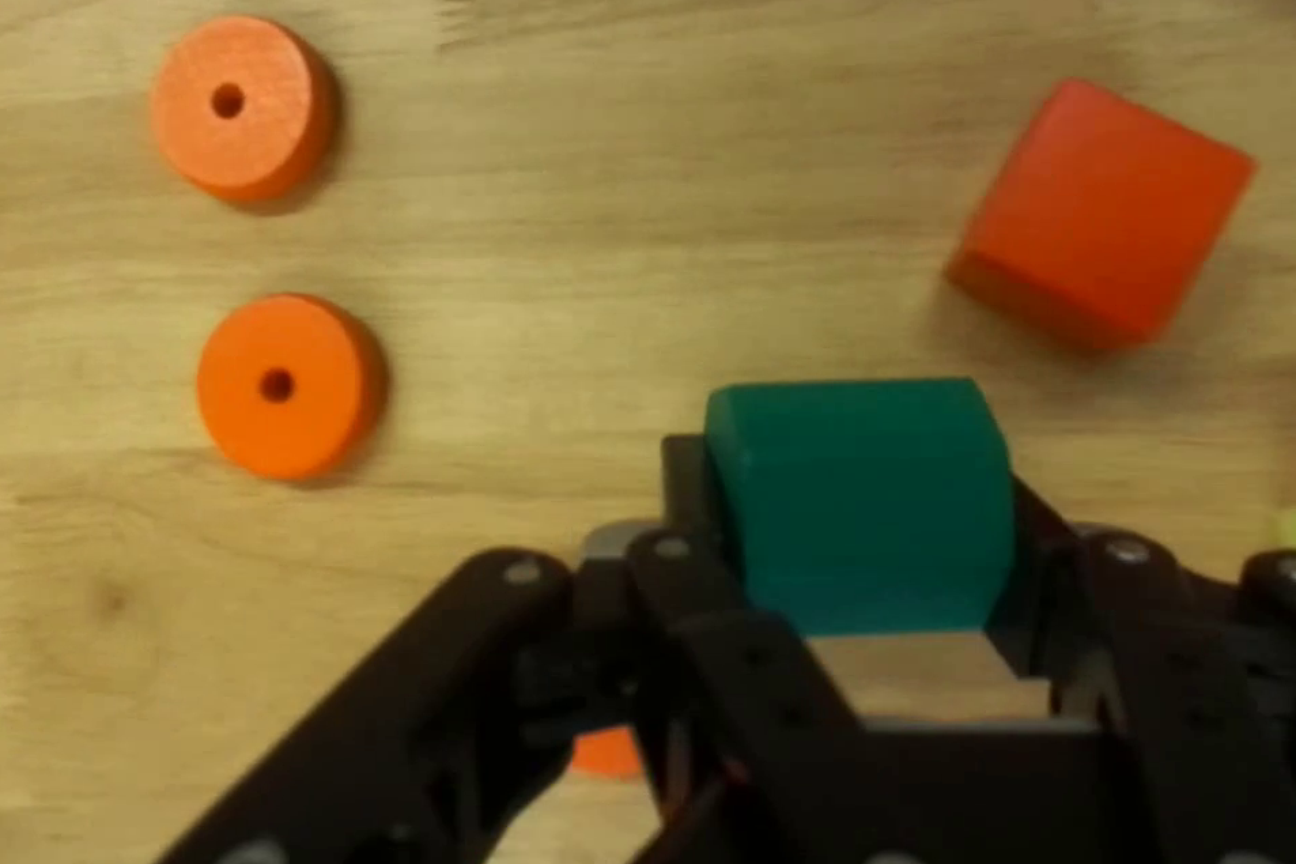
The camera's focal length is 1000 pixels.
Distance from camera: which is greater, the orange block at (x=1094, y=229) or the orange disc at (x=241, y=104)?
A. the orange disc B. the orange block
A
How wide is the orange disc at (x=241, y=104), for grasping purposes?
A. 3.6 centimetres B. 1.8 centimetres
A
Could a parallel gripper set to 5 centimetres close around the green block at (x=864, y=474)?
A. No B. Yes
B
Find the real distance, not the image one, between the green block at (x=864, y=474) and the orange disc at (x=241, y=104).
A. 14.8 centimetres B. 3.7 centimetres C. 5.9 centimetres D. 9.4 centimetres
A
